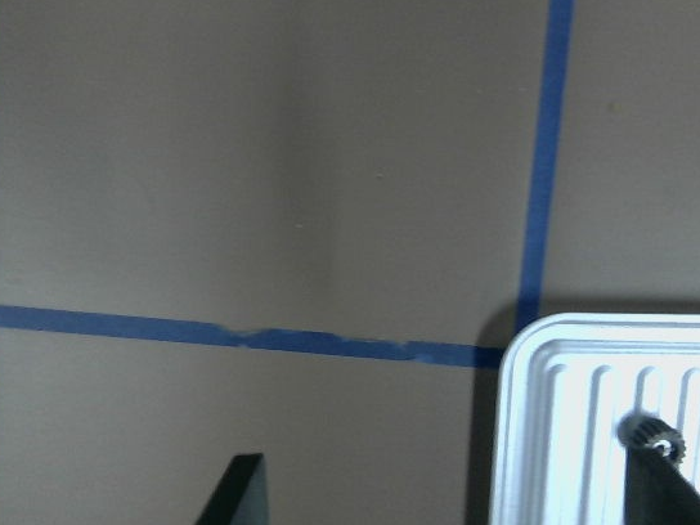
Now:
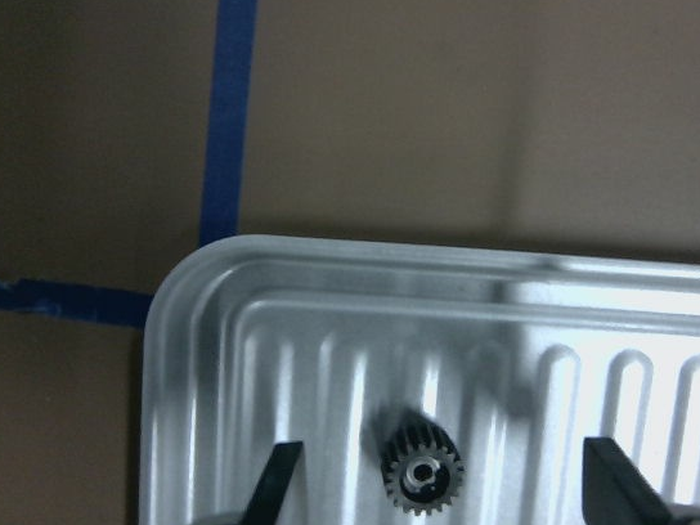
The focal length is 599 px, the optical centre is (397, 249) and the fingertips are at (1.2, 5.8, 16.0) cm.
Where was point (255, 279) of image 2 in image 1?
[562, 337]
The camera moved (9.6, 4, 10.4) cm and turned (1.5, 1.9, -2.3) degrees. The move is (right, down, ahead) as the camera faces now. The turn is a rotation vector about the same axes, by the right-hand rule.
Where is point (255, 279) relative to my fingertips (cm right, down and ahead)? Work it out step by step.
In image 1: (562, 337)
Lens distortion: small
With the camera's turn undone = (562, 337) rotated by (-1.5, -1.9, 2.3) degrees = (538, 358)
Shift in x = 538 - 255 = 283 px
Pixels from centre = 538 - 397 = 141 px
Depth = (focal length * move right - pixels from centre * move ahead) / shift = (599 * 9.6 - 141 * 10.4) / 283 = (5750.4 - 1466.4) / 283 = 4284 / 283 = 15.1 cm
Right of the camera = (x - centre x) * depth / focal length = (255 - 397) * 15.1 / 599 = -3.6 cm
Down from the camera = (y - centre y) * depth / focal length = (279 - 249) * 15.1 / 599 = 0.8 cm
Offset = (right, down, depth) - fingertips = (-3.6, 0.8, 15.1) - (1.2, 5.8, 16.0) = (-4.8, -5.0, -0.9) cm
Is that point where the fingertips would close? no
